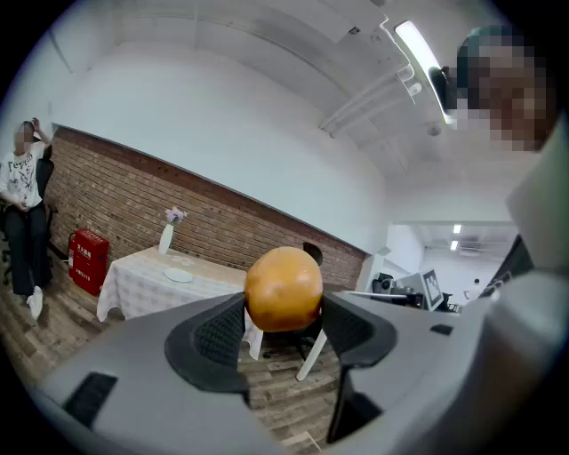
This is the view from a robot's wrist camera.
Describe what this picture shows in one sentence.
A gripper holds a round orange fruit in a room with a brick-patterned wall, a cloth-covered table with a vase of flowers, and a person seated at the left.
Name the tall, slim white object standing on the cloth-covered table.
A vase with flowers
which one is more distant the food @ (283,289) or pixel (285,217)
pixel (285,217)
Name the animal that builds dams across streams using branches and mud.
The beaver
